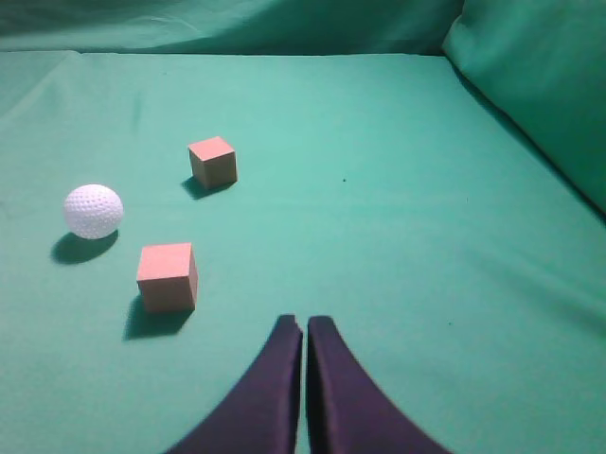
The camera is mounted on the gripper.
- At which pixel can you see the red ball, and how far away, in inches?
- Not found
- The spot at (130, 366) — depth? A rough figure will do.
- 10 inches
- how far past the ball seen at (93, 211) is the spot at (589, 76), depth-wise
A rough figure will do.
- 2 inches
